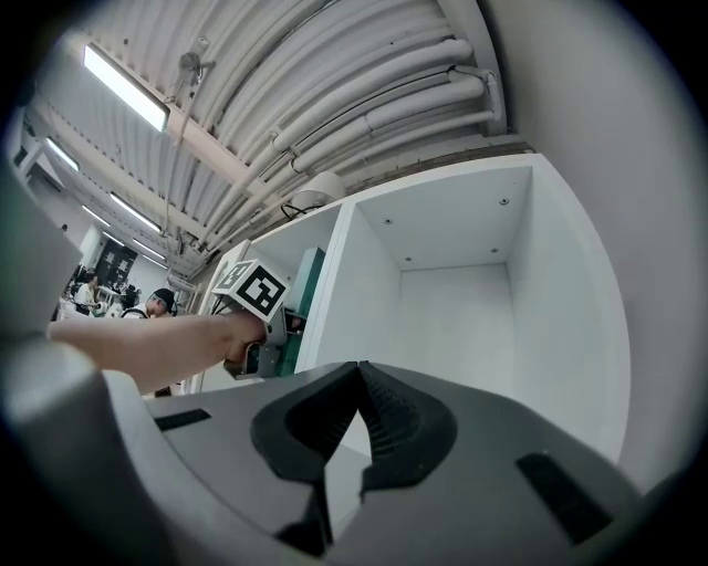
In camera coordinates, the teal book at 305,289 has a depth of 0.297 m.
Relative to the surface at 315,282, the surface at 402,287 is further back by 0.103 m.
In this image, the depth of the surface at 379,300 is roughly 0.308 m.
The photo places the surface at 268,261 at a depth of 0.532 m.
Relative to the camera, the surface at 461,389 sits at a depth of 0.060 m.
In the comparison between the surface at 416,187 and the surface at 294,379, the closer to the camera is the surface at 294,379.
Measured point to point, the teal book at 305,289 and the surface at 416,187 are 0.244 m apart.
